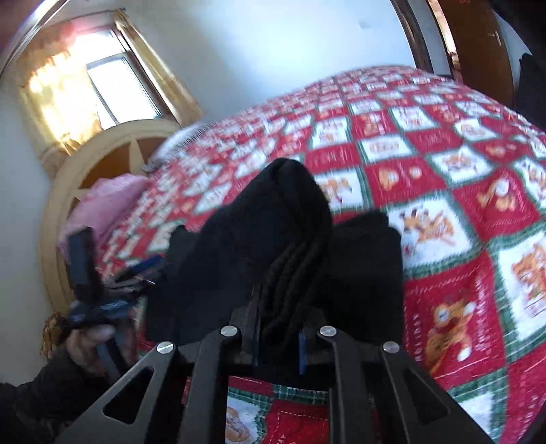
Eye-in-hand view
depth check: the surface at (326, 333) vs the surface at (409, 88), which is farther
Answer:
My answer is the surface at (409, 88).
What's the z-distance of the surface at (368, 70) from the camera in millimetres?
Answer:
Approximately 885 millimetres.
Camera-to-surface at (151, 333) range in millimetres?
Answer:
The camera is 237 millimetres from the surface at (151, 333).
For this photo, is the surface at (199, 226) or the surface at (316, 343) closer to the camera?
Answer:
The surface at (316, 343) sits closer.
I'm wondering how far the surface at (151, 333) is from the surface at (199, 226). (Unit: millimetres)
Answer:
I get 211 millimetres.
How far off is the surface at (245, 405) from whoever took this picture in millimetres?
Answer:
I'd estimate 143 millimetres.
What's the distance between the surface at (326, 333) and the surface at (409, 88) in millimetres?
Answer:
They're about 756 millimetres apart.
